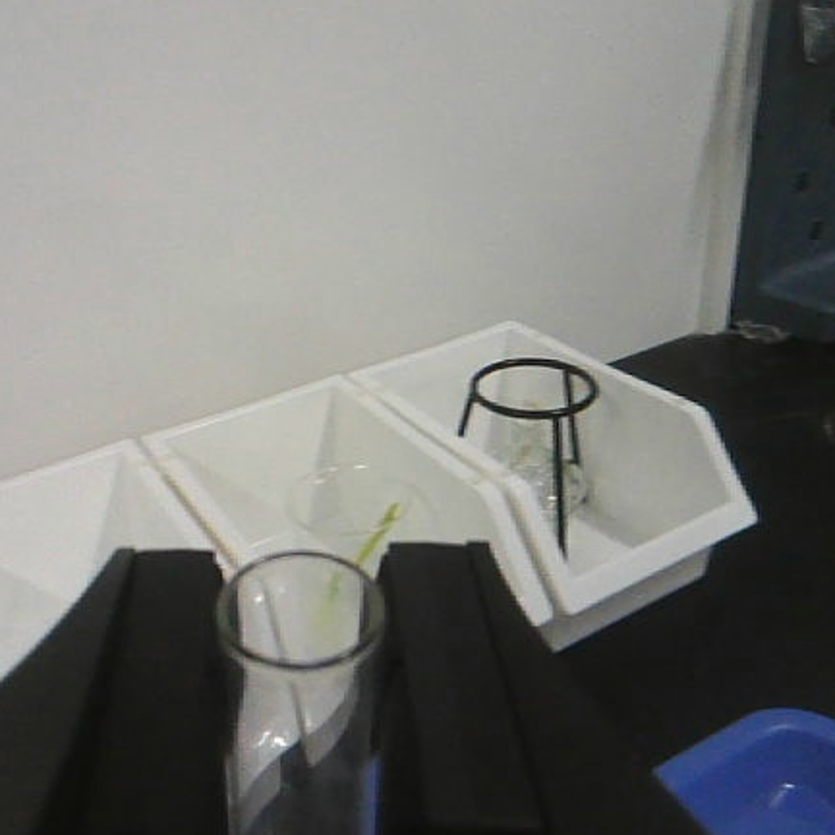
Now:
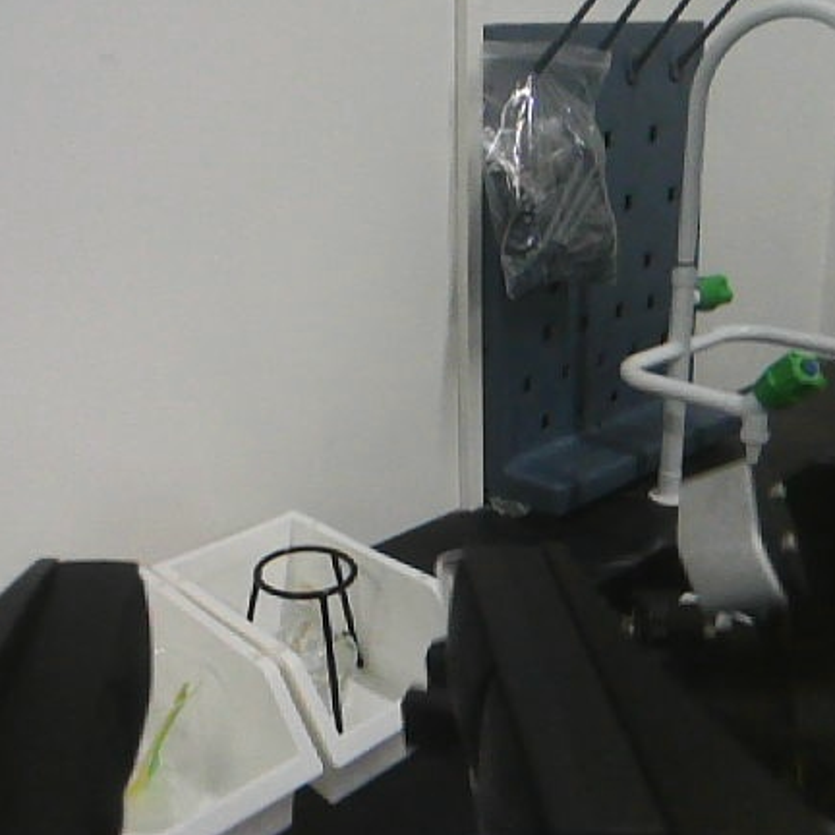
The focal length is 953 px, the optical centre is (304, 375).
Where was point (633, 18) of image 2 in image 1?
out of view
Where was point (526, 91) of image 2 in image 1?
out of view
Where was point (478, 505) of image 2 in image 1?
[720, 329]
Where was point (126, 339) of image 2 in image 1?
[325, 103]
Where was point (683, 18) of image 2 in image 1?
out of view
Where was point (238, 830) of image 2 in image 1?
hidden
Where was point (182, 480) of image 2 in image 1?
[382, 278]
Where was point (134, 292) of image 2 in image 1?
[337, 44]
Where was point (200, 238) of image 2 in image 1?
out of view
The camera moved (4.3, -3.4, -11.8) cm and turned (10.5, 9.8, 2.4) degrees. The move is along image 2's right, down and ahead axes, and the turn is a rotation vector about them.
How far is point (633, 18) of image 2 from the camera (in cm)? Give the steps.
Same point in image 1: out of view, so can't triangulate
Depth by eye ~ 113.6 cm
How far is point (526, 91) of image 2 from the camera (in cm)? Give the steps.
Same point in image 1: out of view, so can't triangulate
Depth by eye ~ 101.3 cm
